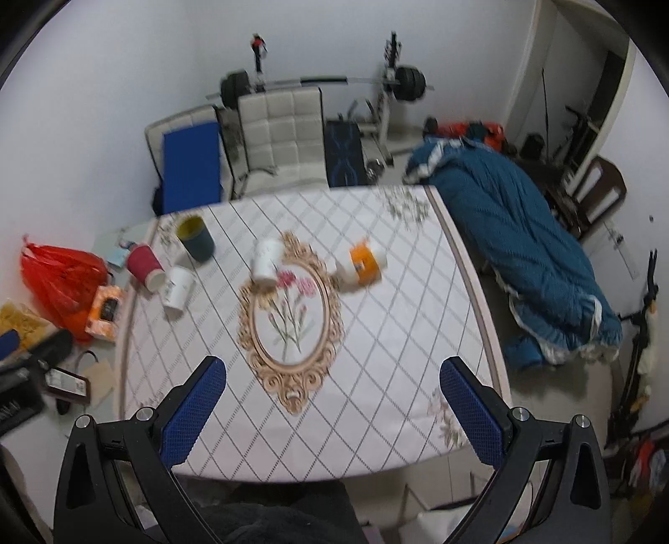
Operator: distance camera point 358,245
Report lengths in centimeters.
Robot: The camera is 51.0 centimeters from point 358,245.
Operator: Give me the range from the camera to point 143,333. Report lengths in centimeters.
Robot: About 47.5 centimeters from the camera.
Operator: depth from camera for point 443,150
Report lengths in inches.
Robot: About 57.1 inches from the camera.
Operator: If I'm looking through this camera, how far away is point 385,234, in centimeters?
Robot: The camera is 61.3 centimeters from point 385,234.
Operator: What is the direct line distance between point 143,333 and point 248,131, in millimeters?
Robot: About 1023 millimeters apart.
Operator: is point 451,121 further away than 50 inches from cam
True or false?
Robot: true
